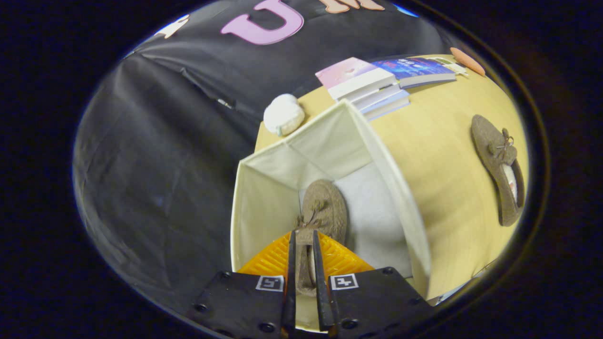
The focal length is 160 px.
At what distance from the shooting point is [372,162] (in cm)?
29.5

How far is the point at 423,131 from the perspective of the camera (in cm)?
24.7

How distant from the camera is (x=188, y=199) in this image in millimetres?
420

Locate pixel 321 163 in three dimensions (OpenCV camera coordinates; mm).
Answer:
(36, -12, 274)

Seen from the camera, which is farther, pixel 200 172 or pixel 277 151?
pixel 200 172

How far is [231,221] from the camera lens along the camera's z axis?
0.19 m

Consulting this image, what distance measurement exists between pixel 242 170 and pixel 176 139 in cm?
43.3

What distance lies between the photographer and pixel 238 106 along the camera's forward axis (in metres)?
0.74

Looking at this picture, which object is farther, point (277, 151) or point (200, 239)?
point (200, 239)

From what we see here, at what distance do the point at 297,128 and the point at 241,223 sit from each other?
0.39 metres

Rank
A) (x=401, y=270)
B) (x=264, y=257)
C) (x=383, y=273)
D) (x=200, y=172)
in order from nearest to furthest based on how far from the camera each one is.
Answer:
(x=383, y=273) < (x=264, y=257) < (x=401, y=270) < (x=200, y=172)

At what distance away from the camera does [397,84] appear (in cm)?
25.8

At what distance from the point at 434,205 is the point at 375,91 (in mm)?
294

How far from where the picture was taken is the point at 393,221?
22.7cm

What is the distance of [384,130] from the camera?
0.31 m

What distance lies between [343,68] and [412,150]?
345 mm

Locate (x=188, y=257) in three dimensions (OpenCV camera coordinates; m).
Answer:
(-0.370, 0.318, 0.319)

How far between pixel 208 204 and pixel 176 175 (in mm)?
169

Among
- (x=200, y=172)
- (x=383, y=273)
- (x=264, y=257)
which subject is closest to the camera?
(x=383, y=273)

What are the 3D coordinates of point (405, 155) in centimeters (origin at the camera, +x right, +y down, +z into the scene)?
(20.5, -3.5, 25.8)

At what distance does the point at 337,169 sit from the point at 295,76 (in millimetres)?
629

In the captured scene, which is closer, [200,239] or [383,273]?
[383,273]

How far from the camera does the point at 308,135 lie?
207 mm
